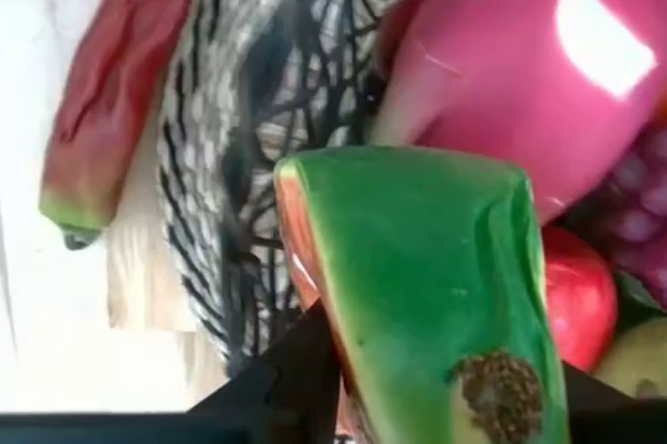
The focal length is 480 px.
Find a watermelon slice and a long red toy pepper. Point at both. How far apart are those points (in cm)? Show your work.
Watermelon slice: pixel (411, 232), depth ≈ 7.9 cm
Long red toy pepper: pixel (129, 41), depth ≈ 17.8 cm
Difference in the image plane ≈ 11.6 cm
Depth difference = 17.8 − 7.9 = 9.9 cm
Distance = √(difference in the image plane² + depth difference²) = √(11.6² + 9.9²) = 15.3 cm
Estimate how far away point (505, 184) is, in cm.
8.6
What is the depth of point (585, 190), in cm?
15.6
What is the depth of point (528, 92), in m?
0.13
